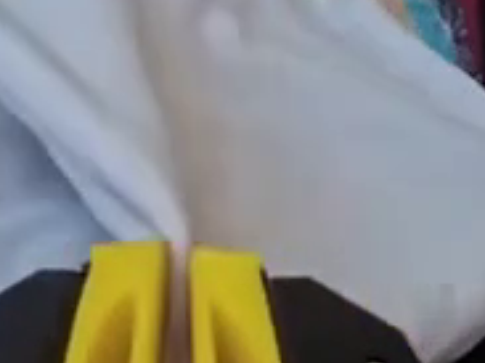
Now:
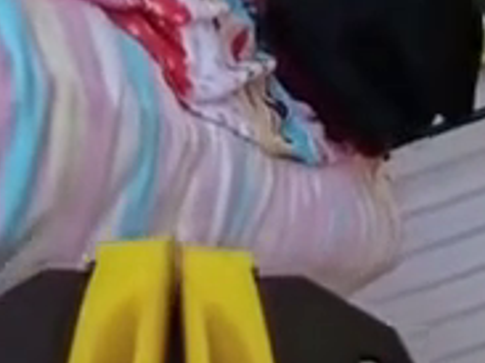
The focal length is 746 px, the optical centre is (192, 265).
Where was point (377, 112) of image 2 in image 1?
out of view
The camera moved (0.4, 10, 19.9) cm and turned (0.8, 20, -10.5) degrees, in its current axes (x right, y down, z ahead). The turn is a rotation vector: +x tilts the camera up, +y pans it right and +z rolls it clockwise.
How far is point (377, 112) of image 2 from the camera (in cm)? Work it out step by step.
In image 1: out of view, so can't triangulate
Depth ≈ 85.8 cm
